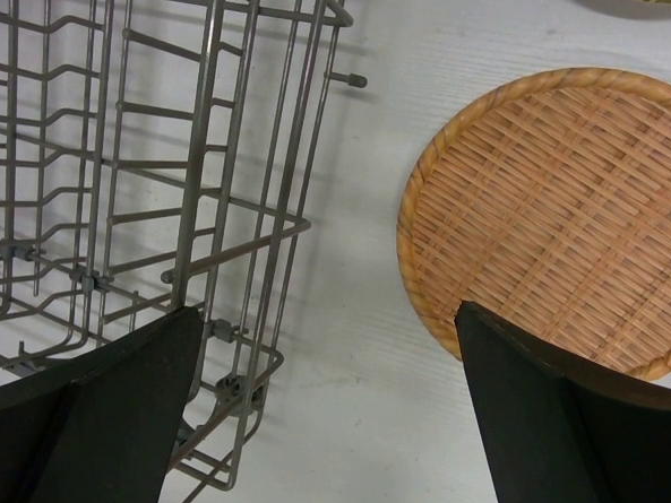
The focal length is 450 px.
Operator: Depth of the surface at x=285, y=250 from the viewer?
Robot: 315 mm
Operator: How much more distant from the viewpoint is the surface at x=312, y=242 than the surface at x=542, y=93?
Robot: 80 mm
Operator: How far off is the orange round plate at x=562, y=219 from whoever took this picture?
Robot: 246 mm
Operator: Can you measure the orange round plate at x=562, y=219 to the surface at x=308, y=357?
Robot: 193 mm
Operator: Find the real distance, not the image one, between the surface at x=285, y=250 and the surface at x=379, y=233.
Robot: 69 mm
